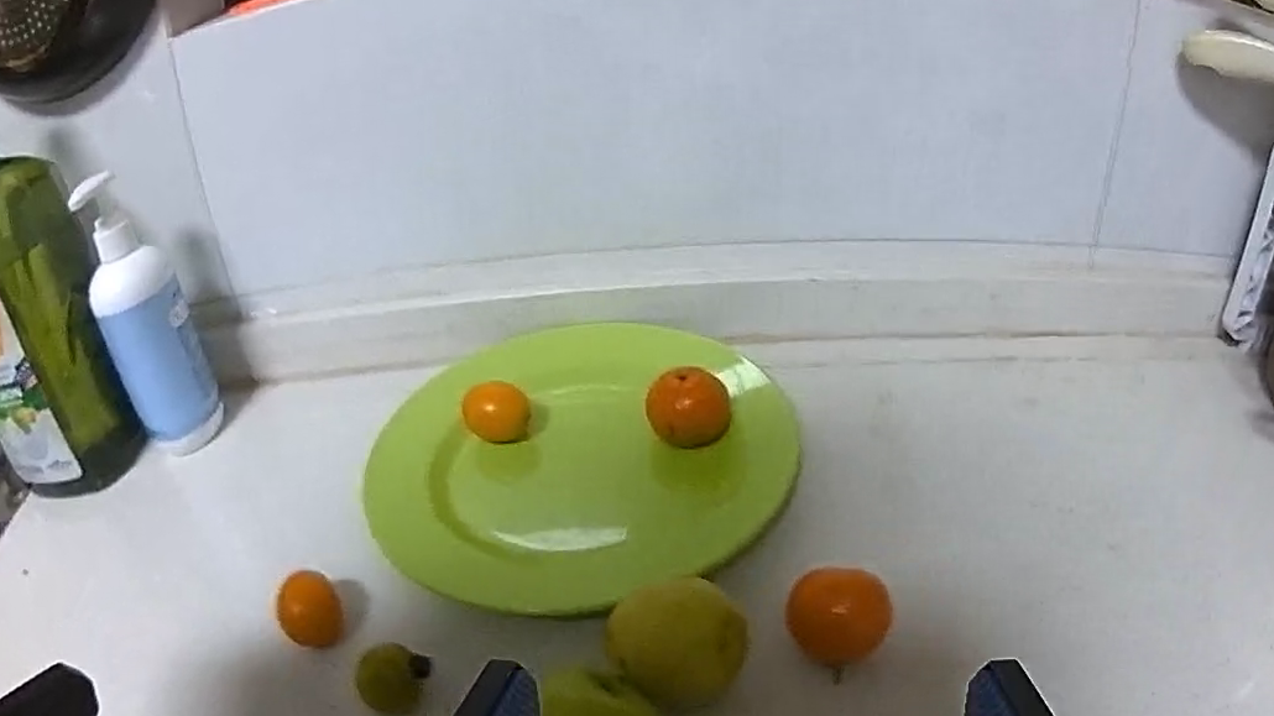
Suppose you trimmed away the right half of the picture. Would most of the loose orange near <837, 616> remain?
No.

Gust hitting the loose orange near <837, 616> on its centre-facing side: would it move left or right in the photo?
Right.

